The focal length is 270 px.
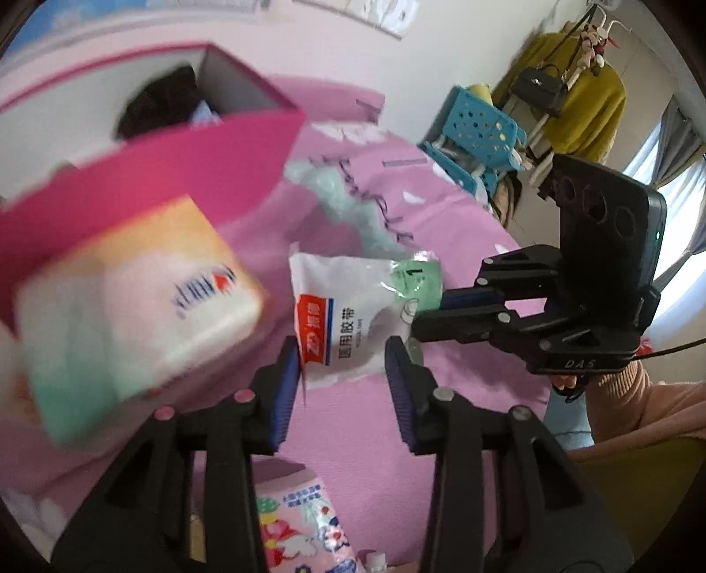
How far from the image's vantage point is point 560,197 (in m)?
0.128

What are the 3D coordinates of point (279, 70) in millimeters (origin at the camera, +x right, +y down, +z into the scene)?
(-89, -293, 294)

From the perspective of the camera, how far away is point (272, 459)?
0.123 meters

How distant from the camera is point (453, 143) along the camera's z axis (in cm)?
71.0

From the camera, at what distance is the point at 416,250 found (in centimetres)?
27.2

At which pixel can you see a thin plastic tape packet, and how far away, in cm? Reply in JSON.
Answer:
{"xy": [353, 304], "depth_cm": 13.1}

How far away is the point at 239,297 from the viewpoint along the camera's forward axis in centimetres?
11.7

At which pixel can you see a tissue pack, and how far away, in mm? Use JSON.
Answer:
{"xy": [133, 309], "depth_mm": 88}

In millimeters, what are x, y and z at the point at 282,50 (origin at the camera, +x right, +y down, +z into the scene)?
(-82, -310, 268)

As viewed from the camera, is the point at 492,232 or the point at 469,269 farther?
the point at 492,232

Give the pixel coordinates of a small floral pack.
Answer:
(300, 520)

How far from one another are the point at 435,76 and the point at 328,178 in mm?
528

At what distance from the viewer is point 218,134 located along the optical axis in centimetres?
12.4

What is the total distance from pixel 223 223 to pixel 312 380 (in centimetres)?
14.0

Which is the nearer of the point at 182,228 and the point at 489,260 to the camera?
the point at 182,228

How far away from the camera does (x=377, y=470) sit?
139 millimetres

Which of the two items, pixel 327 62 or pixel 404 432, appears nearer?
pixel 404 432

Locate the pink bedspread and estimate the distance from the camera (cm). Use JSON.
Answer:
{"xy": [441, 229], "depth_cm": 31.7}

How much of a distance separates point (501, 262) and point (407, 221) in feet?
0.467

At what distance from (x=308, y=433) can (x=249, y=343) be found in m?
0.064

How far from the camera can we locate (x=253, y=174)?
0.180m
